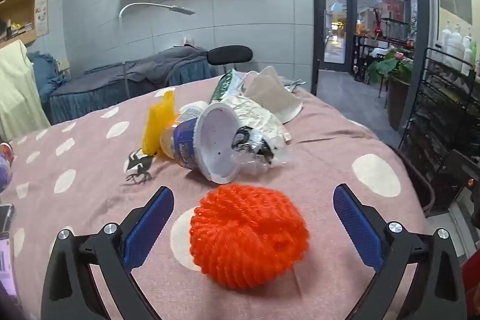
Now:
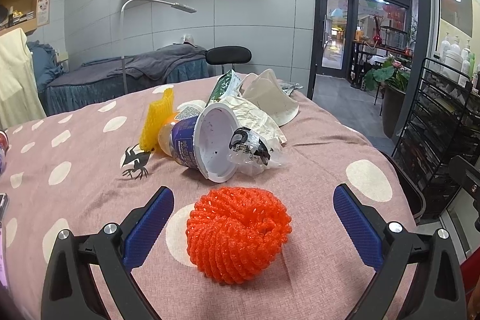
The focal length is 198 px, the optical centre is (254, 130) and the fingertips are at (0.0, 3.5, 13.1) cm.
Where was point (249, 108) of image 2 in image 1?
[251, 107]
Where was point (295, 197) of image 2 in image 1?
[301, 195]
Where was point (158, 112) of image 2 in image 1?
[158, 115]
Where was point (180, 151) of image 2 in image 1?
[182, 154]
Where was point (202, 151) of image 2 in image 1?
[205, 152]
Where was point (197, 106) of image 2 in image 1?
[198, 107]
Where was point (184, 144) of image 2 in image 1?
[186, 146]
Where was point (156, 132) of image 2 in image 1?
[158, 135]
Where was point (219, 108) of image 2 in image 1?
[220, 108]
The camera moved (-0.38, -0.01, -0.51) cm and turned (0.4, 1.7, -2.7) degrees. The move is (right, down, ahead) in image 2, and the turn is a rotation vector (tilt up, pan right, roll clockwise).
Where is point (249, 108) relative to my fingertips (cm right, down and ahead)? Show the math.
Same point in image 1: (251, 107)
Lens distortion: small
With the camera's turn undone = (251, 107) rotated by (-0.4, -1.7, 2.7) degrees = (246, 108)
Shift in x = 246 - 249 = -3 px, too small to triangulate
Estimated depth ~ 32.2 cm
Right of the camera ~ -1.0 cm
Down from the camera ~ -3.6 cm
Offset = (right, down, depth) - fingertips = (-1.0, -3.6, 32.2) - (0.0, 3.5, 13.1) = (-1.0, -7.1, 19.1) cm
Would the fingertips close on that exact spot? no
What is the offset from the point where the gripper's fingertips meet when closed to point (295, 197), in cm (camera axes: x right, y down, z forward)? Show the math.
Same point in image 1: (301, 195)
Lens distortion: small
With the camera's turn undone = (301, 195) rotated by (-0.4, -1.7, 2.7) degrees = (292, 198)
Shift in x = 292 - 295 = -3 px, too small to triangulate
Estimated depth ~ 19.0 cm
Right of the camera ~ 4.1 cm
Down from the camera ~ 6.7 cm
Offset = (right, down, depth) - fingertips = (4.1, 6.7, 19.0) - (0.0, 3.5, 13.1) = (4.1, 3.2, 5.9) cm
Would the fingertips close on that exact spot? no
